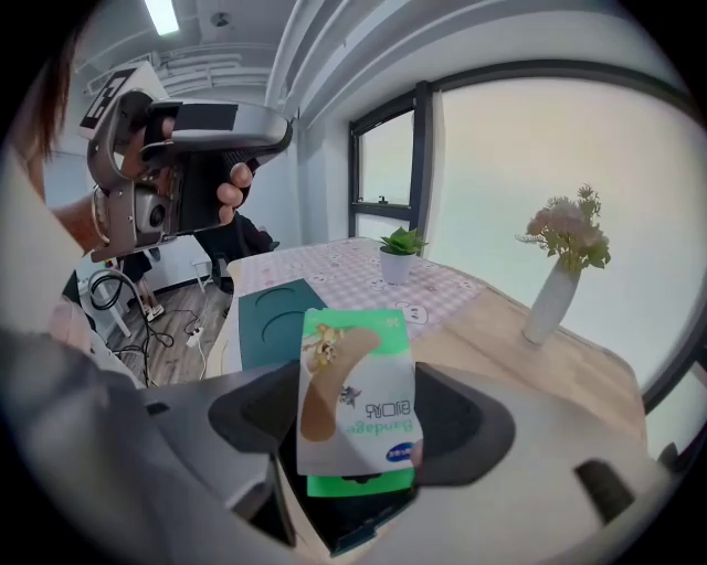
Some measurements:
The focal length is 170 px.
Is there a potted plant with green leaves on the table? Yes, in a white pot.
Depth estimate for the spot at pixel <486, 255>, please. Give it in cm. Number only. 79.3
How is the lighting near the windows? It is bright there, with soft, pale light coming through the frosted-looking panes.
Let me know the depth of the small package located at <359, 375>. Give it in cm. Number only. 8.8
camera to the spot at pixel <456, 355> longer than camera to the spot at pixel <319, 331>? Yes
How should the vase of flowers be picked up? Grip it gently around the body and keep it upright so it doesn't tip or crush the flowers.
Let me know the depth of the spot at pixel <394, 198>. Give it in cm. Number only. 126.9
